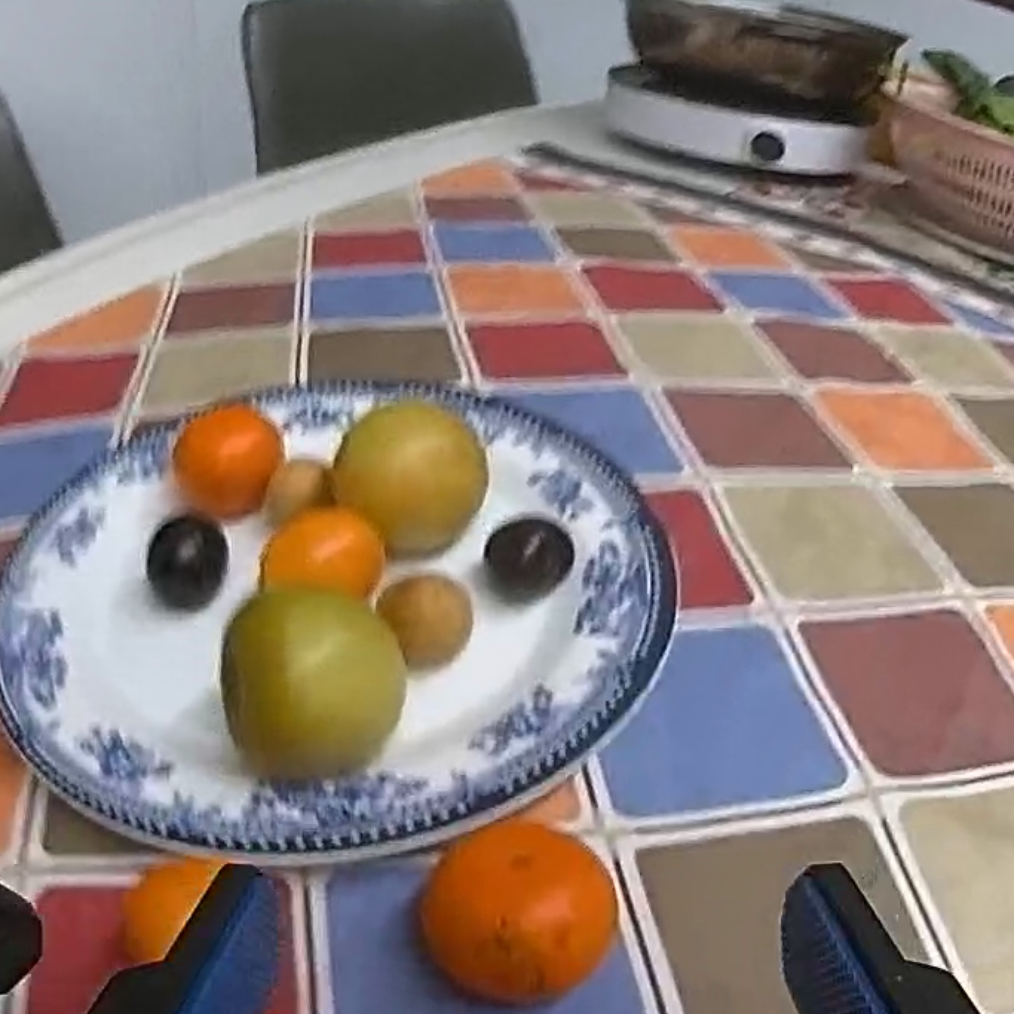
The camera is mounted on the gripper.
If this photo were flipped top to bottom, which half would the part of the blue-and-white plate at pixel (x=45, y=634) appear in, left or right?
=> left
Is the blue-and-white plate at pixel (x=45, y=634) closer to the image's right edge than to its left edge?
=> no
